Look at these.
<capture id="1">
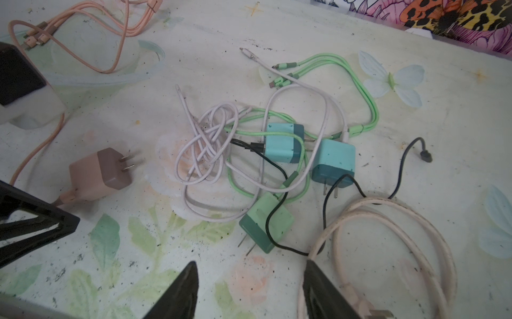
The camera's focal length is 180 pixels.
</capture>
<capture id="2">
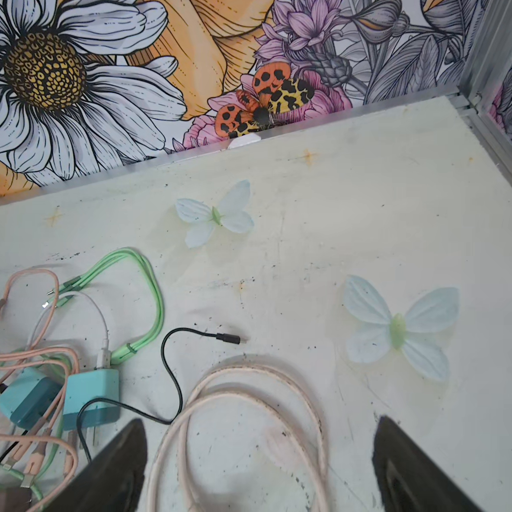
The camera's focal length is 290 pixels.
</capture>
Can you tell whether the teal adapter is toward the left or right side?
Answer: left
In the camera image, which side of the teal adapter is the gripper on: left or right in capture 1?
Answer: left
